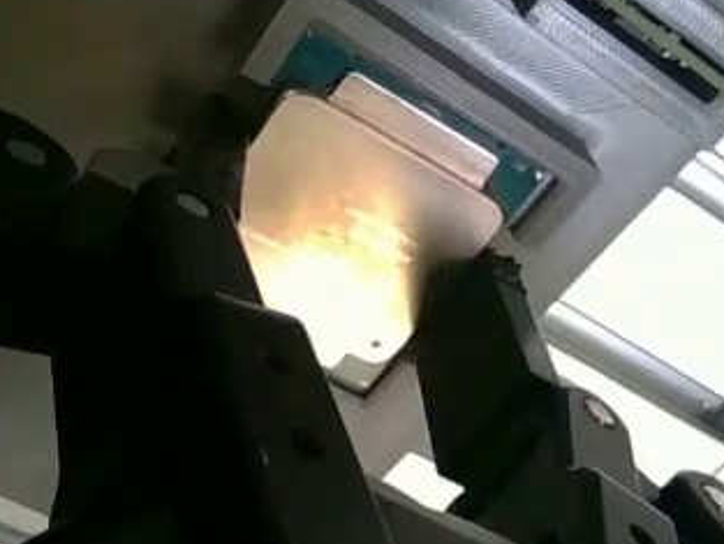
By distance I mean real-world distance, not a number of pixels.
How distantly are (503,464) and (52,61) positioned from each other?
93mm

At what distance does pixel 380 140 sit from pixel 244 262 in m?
0.045

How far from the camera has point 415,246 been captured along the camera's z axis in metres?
0.153

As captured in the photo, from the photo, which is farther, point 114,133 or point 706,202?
point 706,202

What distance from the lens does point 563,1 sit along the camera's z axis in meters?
0.119

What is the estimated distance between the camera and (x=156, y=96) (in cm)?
14.8

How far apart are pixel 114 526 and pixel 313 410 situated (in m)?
0.021

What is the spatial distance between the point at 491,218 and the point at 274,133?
0.129 feet

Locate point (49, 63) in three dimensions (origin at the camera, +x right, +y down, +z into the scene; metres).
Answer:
(-0.050, -0.033, 0.143)

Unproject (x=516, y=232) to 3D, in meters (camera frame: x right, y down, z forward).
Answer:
(0.026, -0.007, 0.154)

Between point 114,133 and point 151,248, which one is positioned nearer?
point 151,248

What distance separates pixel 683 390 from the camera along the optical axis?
0.199 m

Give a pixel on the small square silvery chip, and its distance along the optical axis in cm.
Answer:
[378,149], 14.4 cm

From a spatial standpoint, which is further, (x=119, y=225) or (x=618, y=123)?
(x=618, y=123)

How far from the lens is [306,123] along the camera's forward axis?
0.456 ft

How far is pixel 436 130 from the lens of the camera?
0.146m

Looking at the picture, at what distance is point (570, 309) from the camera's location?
0.607 feet

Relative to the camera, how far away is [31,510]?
20.0 cm
